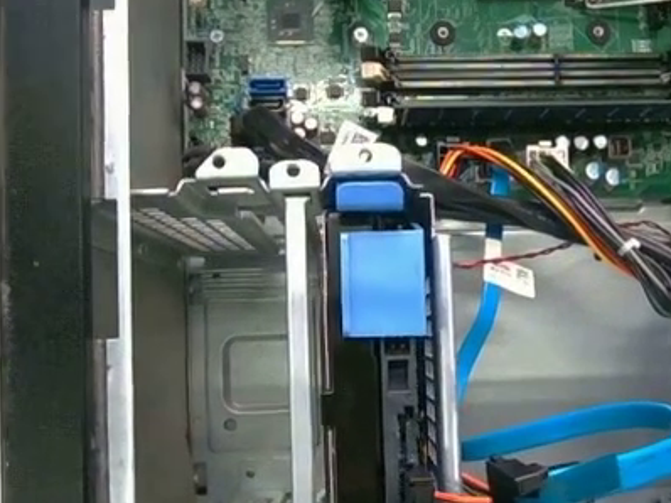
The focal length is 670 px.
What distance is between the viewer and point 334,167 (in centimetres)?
16.6

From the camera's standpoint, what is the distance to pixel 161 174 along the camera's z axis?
0.838 feet

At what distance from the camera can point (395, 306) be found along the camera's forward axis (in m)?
0.164

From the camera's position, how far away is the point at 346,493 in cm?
16.4

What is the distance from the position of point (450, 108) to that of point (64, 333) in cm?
19.1

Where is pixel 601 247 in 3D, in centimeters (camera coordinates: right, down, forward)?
(10.2, -0.2, 25.1)

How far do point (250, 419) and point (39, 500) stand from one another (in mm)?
172

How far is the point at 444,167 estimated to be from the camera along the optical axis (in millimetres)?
273

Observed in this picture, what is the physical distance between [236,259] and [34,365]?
6.77 inches

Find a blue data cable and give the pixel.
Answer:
[590, 463]

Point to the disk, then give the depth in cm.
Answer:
(383, 378), 16.7 cm

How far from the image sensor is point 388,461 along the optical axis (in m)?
0.165

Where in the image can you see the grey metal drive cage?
(243,378)

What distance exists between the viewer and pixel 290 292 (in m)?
0.168

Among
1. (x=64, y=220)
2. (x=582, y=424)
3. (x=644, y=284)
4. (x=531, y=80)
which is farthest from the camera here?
(x=531, y=80)

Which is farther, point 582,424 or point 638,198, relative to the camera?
point 638,198

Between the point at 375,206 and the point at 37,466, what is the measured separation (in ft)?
0.312

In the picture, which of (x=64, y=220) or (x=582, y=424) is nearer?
(x=64, y=220)

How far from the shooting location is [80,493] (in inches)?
5.70

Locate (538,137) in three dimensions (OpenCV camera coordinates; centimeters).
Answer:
(9.3, -5.2, 30.4)
